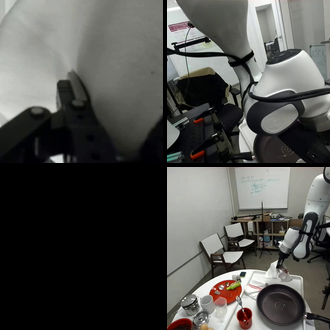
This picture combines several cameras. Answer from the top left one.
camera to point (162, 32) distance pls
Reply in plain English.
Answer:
Point (162, 32) appears at a camera distance of 4.8 in.
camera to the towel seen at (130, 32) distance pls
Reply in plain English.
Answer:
The towel seen at (130, 32) appears at a camera distance of 5.1 in.
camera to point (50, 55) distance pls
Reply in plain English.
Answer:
Point (50, 55) appears at a camera distance of 6.6 in.
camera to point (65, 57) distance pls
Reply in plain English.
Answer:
Point (65, 57) appears at a camera distance of 6.3 in.
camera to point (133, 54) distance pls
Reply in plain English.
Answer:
Point (133, 54) appears at a camera distance of 5.0 in.
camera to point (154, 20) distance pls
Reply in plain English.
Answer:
Point (154, 20) appears at a camera distance of 4.9 in.
